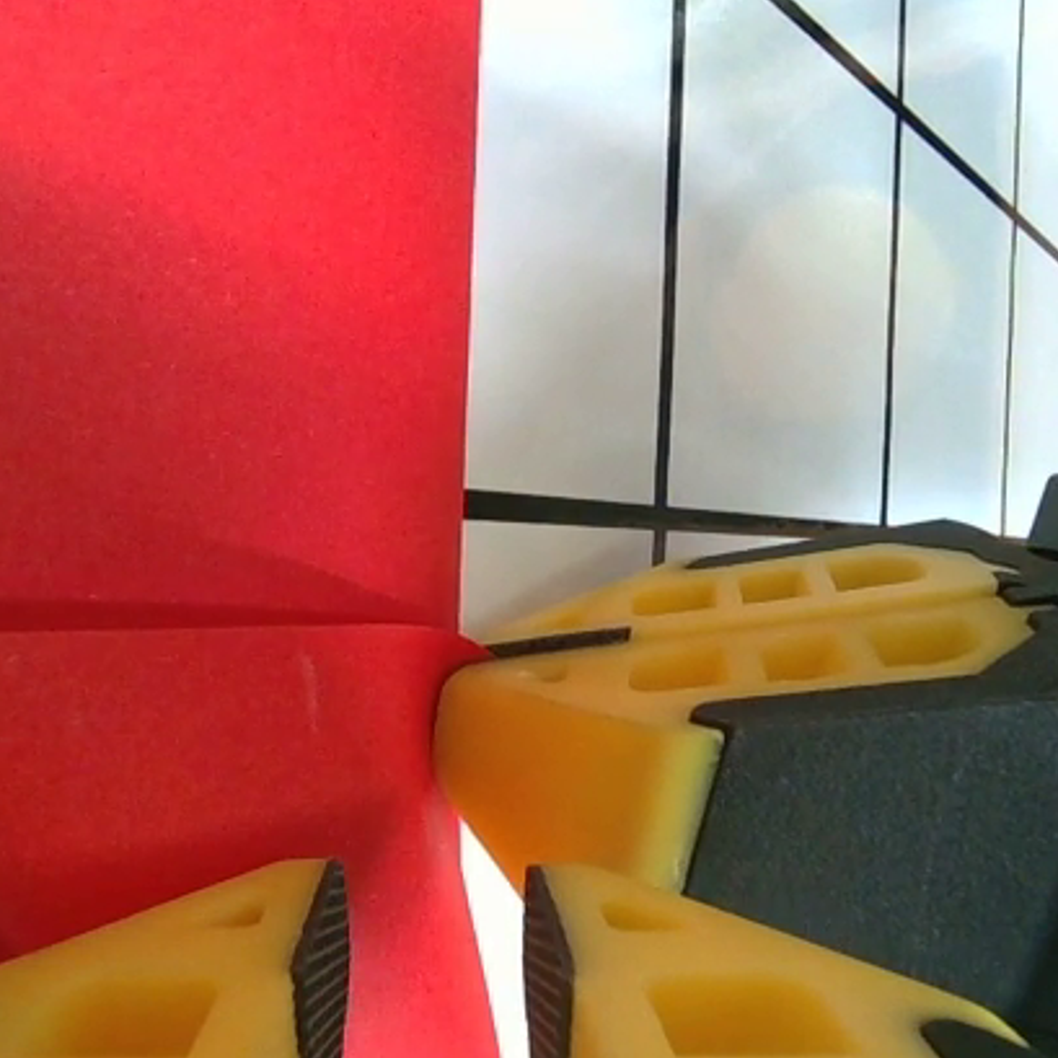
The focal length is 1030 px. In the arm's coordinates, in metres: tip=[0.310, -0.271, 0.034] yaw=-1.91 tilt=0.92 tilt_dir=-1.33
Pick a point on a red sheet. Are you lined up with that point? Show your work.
Red sheet: pixel (32, 239)
Spot straight below the gripper: (277, 855)
Offset right in the picture ≈ -0.027 m
Offset up in the picture ≈ 0.061 m
Picture right, in the arm's axes = (cos(yaw), sin(yaw)) = (cos(-1.91), sin(-1.91)) = (-0.333, -0.943)
Picture up, in the arm's axes = (-sin(yaw), cos(yaw)) = (0.943, -0.333)
Move = offset right · picture right + offset up · picture up = -0.027 · (-0.333, -0.943) + 0.061 · (0.943, -0.333) = (0.067, 0.005) m
Target = tip + move = (0.310, -0.271) + (0.067, 0.005) = (0.377, -0.266) m
Length of the move = √(0.067² + 0.005²) = 0.067 m
Lined up (within 0.02 m)? 0.067 ≥ 0.02, so no
